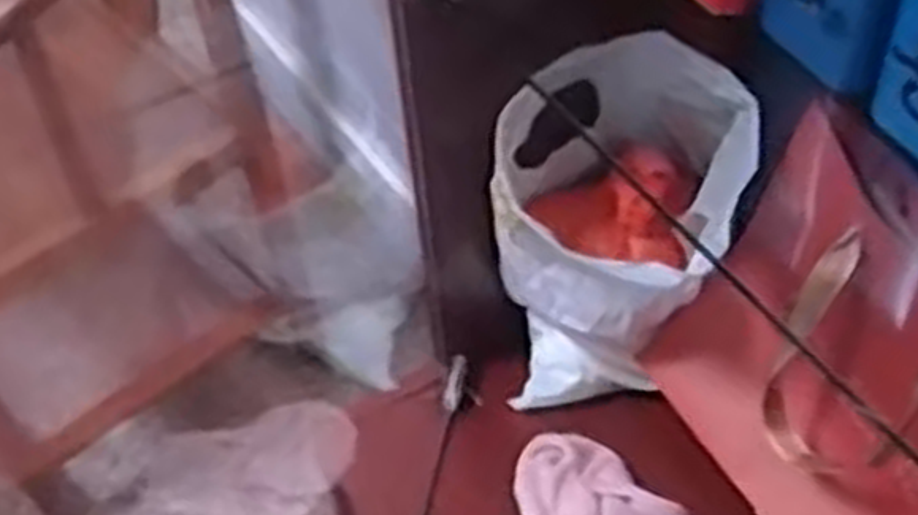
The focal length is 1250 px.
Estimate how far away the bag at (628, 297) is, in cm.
83.8
